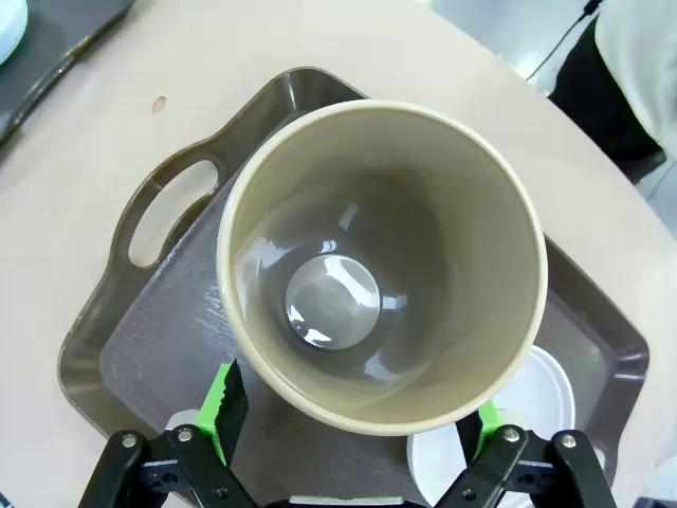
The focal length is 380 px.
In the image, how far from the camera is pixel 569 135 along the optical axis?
30.1 centimetres

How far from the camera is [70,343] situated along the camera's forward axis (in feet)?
0.67

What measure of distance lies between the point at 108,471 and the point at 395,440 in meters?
0.20

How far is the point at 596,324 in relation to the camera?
26.7cm

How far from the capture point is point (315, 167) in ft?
0.39

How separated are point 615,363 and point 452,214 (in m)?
0.27

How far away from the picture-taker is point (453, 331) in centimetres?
12.3

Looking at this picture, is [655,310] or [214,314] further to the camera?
[655,310]

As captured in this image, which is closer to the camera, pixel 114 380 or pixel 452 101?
pixel 114 380

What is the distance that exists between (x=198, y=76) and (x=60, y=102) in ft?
0.43

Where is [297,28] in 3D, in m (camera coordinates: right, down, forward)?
(-0.036, -0.199, 0.285)

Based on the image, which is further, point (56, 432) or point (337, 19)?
point (337, 19)

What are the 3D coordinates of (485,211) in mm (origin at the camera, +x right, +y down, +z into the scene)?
(45, -16, 115)

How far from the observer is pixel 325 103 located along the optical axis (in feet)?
0.86

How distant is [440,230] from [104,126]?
271mm

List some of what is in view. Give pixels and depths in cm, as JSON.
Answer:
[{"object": "white bowl", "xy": [550, 402], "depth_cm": 21.8}]

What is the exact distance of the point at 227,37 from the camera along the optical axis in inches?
10.89

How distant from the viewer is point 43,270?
229 mm
